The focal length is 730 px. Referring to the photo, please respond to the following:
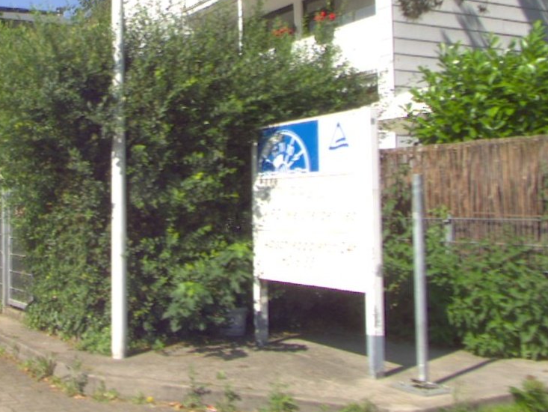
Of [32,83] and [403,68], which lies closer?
[32,83]

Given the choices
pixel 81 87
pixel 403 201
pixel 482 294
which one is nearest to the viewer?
pixel 81 87

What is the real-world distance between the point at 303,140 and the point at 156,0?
193 centimetres

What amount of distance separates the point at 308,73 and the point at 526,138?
73.0 inches

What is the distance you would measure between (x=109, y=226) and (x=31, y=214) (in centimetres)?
119

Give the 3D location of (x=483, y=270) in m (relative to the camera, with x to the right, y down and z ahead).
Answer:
(1.65, 0.50, 6.66)

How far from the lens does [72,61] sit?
5974 millimetres

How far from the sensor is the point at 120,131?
19.8ft

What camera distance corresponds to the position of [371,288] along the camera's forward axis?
5673mm

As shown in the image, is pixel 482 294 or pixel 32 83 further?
pixel 482 294

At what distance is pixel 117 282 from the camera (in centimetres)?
614

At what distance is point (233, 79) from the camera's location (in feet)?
21.3

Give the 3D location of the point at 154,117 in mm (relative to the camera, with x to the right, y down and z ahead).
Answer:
(-1023, -724, 6266)

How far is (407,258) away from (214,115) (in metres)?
2.32

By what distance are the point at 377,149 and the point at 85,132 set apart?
2366mm

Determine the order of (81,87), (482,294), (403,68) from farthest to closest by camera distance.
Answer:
(403,68)
(482,294)
(81,87)

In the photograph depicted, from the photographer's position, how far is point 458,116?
7.63 meters

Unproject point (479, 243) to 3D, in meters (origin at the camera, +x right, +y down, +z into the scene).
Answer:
(1.72, 0.30, 7.02)

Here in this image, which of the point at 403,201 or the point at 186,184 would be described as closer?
the point at 186,184

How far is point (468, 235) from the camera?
23.9 feet

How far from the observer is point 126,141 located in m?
6.30

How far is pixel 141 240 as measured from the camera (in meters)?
6.55

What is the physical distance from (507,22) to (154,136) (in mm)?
10369
